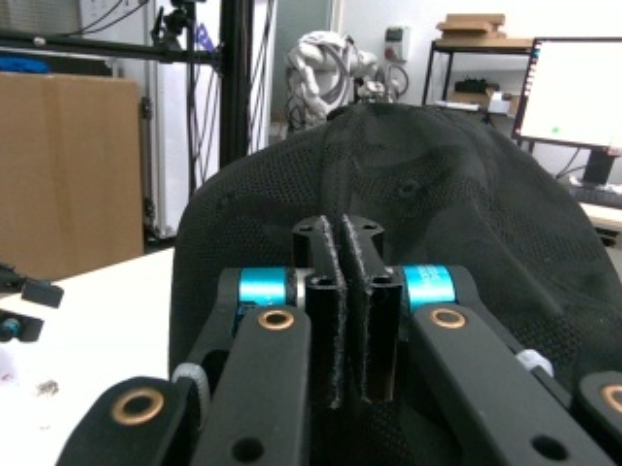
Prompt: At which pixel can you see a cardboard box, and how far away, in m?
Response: (x=35, y=166), 1.72 m

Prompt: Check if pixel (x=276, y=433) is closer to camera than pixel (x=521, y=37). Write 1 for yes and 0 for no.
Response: 1

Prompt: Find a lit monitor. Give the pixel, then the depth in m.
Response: (x=617, y=92), 1.50 m

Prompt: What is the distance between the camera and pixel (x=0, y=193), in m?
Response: 1.66

